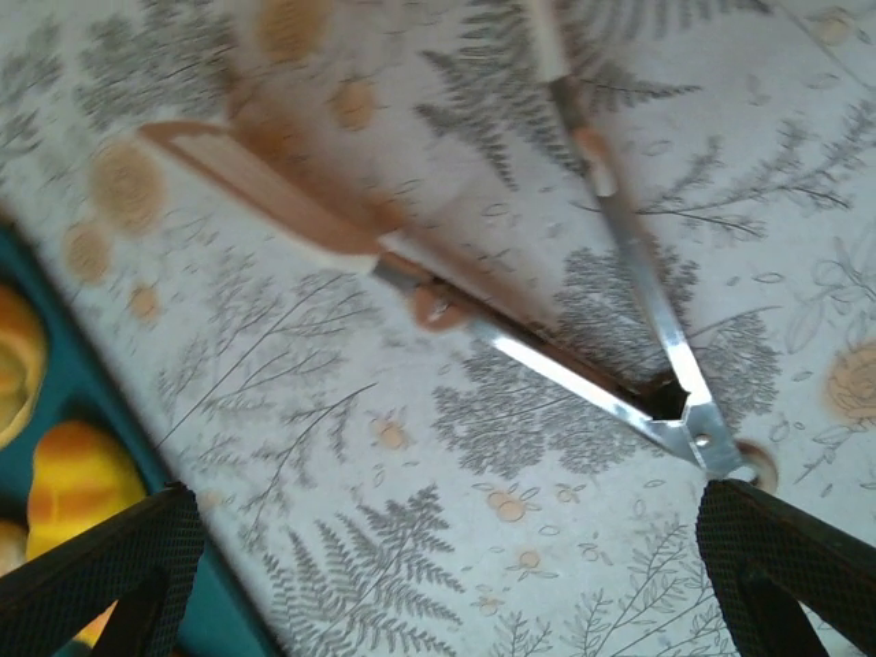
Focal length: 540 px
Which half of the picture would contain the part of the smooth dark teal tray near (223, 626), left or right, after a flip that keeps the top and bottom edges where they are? right
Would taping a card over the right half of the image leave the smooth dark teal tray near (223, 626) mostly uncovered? yes
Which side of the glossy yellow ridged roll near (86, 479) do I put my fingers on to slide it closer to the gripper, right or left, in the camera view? left
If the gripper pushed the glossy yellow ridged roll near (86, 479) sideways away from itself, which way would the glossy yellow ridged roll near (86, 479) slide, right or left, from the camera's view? left
